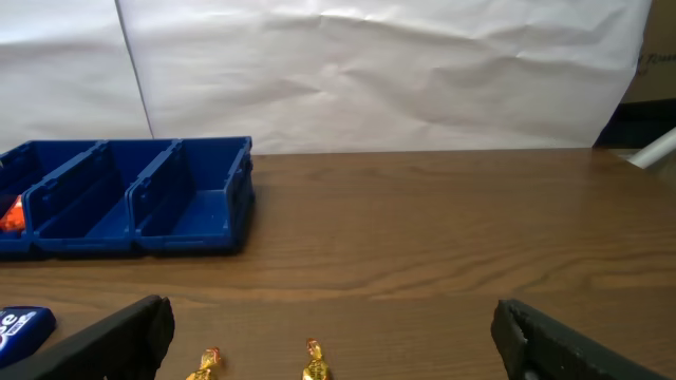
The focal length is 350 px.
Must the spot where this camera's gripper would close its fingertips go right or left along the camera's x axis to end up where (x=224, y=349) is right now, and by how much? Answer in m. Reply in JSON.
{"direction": "left", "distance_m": 0.090}

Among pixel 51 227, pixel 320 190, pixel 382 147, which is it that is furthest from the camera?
pixel 382 147

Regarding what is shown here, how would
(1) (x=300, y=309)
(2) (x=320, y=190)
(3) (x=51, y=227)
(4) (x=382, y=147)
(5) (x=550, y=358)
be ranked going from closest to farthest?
(5) (x=550, y=358) < (1) (x=300, y=309) < (3) (x=51, y=227) < (2) (x=320, y=190) < (4) (x=382, y=147)

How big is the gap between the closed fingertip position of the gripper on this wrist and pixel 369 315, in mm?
223

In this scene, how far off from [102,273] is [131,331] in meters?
0.34

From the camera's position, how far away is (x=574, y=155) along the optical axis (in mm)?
615

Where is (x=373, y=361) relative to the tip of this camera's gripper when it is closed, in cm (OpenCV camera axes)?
(2.9, 10.0, 16.8)

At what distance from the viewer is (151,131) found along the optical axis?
582 millimetres

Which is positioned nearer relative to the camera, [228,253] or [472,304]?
[472,304]

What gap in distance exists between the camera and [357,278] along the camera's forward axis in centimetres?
34.8

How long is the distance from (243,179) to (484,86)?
423mm

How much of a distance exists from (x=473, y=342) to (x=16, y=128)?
0.74 metres

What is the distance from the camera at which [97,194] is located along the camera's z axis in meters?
0.43

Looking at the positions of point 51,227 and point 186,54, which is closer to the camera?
point 51,227

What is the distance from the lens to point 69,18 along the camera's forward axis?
0.50 m

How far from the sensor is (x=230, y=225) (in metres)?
0.35

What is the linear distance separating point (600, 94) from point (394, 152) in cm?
36.3

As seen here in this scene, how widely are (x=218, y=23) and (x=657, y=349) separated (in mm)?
618

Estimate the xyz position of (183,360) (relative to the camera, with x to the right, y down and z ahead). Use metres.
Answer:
(-0.120, 0.131, 0.269)

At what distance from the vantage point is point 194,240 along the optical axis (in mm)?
356

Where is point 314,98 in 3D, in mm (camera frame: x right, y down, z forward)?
(-36, -156, 569)

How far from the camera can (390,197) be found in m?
0.49

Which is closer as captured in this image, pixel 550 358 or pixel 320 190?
pixel 550 358

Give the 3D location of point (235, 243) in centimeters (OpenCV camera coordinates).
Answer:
(-10.6, 5.2, 36.1)

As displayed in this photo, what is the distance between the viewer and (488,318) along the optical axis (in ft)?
0.99

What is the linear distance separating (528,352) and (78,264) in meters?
0.43

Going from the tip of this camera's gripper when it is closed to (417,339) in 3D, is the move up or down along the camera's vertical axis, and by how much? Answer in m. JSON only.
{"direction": "down", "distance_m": 0.090}
